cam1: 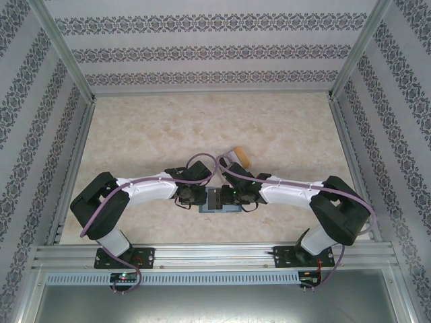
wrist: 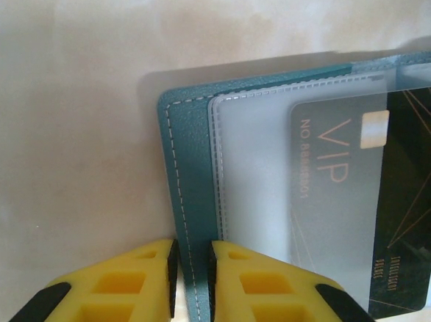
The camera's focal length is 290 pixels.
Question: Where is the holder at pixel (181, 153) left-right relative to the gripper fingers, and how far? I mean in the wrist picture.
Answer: 0.4 centimeters left.

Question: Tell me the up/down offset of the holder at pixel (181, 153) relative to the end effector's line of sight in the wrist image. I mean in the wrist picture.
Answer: 3.5 centimeters up.

